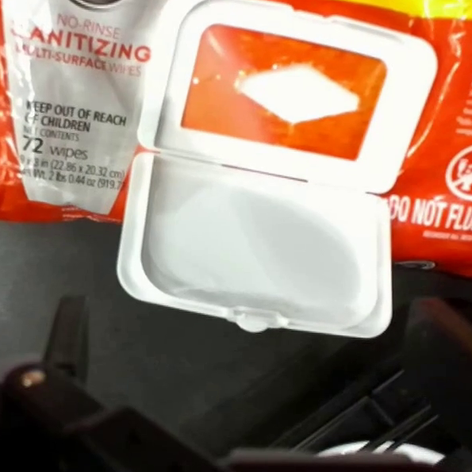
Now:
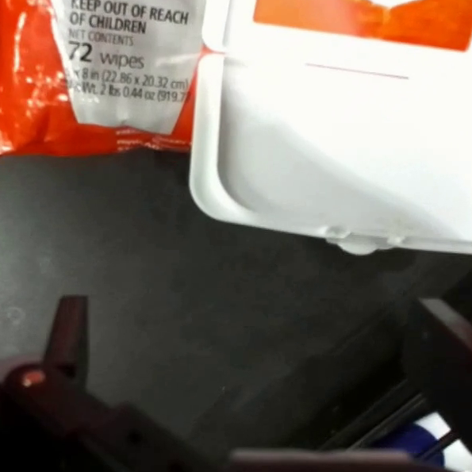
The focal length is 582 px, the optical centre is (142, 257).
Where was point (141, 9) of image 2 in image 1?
[86, 112]
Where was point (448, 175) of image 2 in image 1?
[331, 267]
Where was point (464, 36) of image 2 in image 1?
[354, 148]
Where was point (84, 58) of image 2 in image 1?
[36, 150]
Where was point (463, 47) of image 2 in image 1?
[353, 157]
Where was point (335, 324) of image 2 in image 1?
[249, 369]
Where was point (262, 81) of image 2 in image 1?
[185, 178]
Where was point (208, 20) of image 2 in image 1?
[143, 123]
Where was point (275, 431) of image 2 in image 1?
hidden
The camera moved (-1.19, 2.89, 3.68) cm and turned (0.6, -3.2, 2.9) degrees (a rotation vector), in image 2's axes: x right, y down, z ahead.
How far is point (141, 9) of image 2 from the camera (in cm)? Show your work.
In image 1: (86, 112)
Lens distortion: small
Without the rotation = (86, 112) rotated by (-0.6, 3.2, -2.9) degrees = (112, 121)
Parallax in y = 121 - 9 = 112 px
Pixels from centre = 121 - 257 = -136 px
Depth = (focal length × move down - pixels from centre × move ahead) / parallax = (582 × 2.89 - (-136) × 3.68) / 112 = (1681.98 - (-500.48)) / 112 = 2182.46 / 112 = 19.5 cm
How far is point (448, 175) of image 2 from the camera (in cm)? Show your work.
In image 1: (331, 267)
Lens distortion: small
Without the rotation = (331, 267) rotated by (-0.6, 3.2, -2.9) degrees = (368, 263)
Parallax in y = 263 - 175 = 88 px
Pixels from centre = 263 - 257 = 6 px
Depth = (focal length × move down - pixels from centre × move ahead) / parallax = (582 × 2.89 - 6 × 3.68) / 88 = (1681.98 - 22.08) / 88 = 1659.9 / 88 = 18.9 cm
